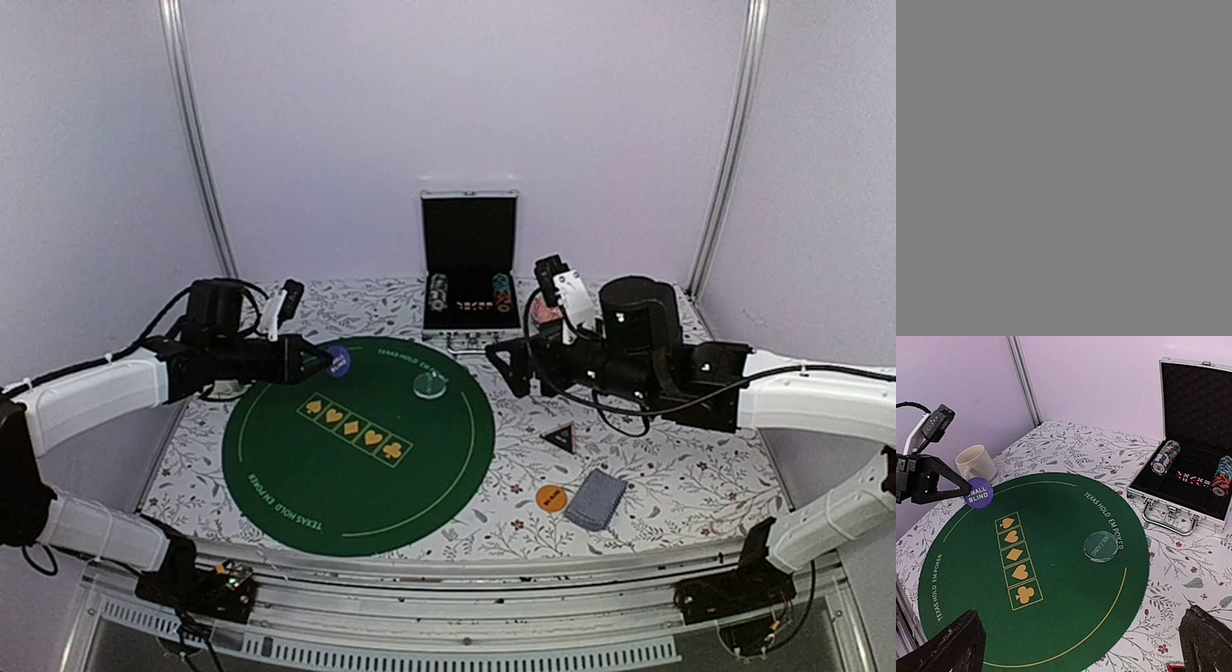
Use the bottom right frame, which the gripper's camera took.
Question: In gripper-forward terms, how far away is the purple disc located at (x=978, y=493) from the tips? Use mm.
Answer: approximately 239 millimetres

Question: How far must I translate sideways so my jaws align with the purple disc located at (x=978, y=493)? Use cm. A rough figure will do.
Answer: 15 centimetres to the left

